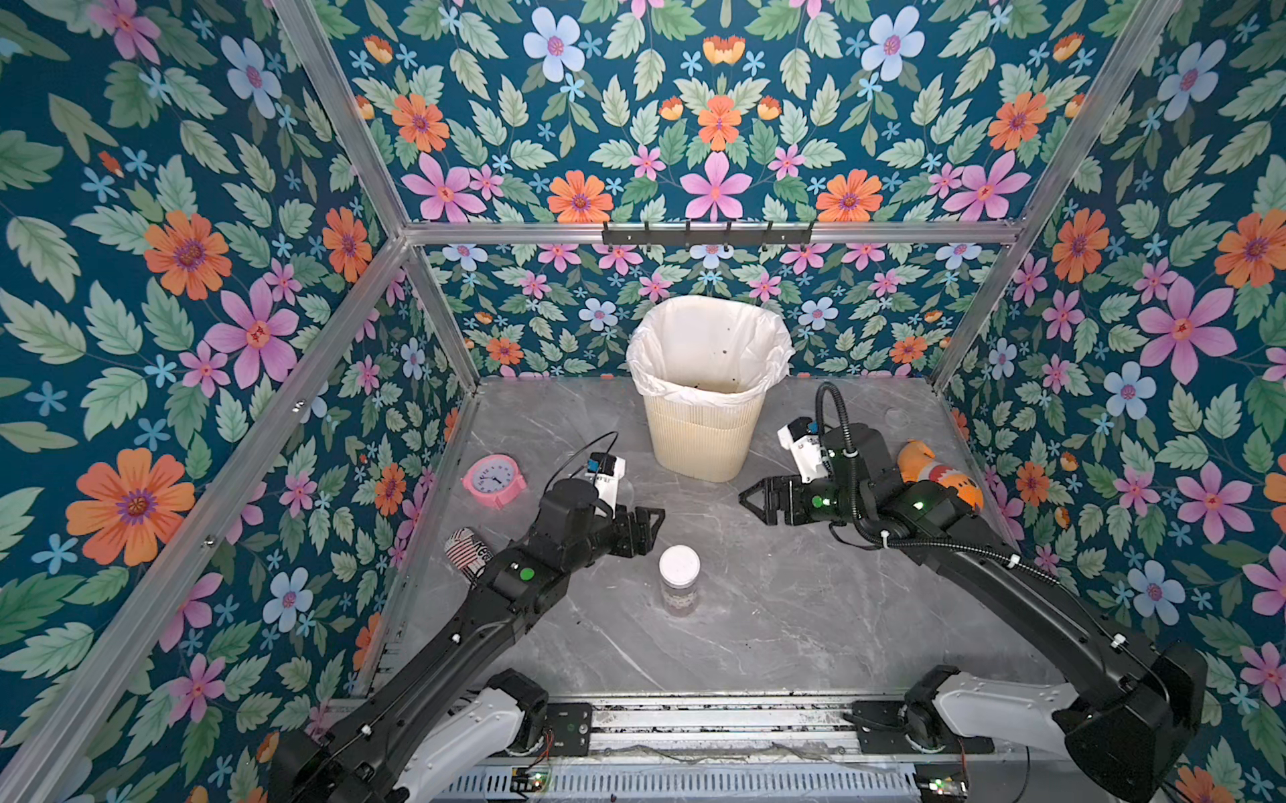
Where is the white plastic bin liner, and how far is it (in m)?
(706, 350), 0.993 m
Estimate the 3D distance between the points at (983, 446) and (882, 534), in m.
0.73
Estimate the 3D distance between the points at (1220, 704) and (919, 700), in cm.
37.4
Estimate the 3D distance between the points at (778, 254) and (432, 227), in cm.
68.4
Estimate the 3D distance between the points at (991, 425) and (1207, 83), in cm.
63.0
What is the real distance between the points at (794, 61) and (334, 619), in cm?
113.7
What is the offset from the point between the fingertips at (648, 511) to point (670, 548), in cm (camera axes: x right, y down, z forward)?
3.4, 5.7, -0.7
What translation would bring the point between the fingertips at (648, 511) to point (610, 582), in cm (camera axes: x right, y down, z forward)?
-7.9, 15.4, 12.7
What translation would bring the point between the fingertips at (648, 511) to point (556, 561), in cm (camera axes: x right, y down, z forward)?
-9.6, 2.4, -19.8
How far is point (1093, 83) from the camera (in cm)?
77.2
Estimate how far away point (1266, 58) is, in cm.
57.1
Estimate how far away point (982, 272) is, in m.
1.04
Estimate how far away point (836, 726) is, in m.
0.76
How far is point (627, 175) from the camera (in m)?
0.87
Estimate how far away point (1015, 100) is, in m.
0.79
